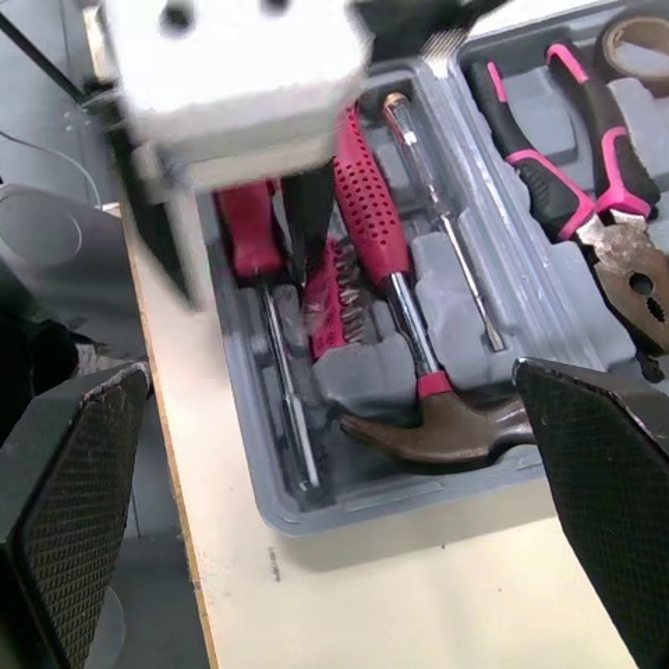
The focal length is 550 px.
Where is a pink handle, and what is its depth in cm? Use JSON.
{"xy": [247, 209], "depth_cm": 23.3}
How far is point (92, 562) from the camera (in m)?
0.073
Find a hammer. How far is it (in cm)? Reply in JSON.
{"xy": [457, 432], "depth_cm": 19.3}
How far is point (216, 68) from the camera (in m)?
0.099
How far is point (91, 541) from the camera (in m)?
0.073
